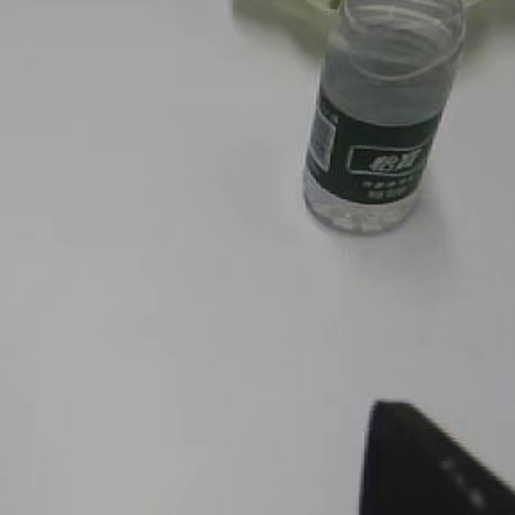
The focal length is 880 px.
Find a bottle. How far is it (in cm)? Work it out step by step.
Pixel: (399, 26)
Endpoints: (329, 36), (455, 70)
Apparent span = sqrt((455 - 329)^2 + (70 - 36)^2) = 131 px
Actual span: about 5.5 cm
Depth = focal length * actual span / apparent span = 880 * 5.5 / 131 = 36.9 cm
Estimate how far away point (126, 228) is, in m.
0.45
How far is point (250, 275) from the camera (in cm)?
43.2
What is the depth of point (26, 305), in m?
0.42
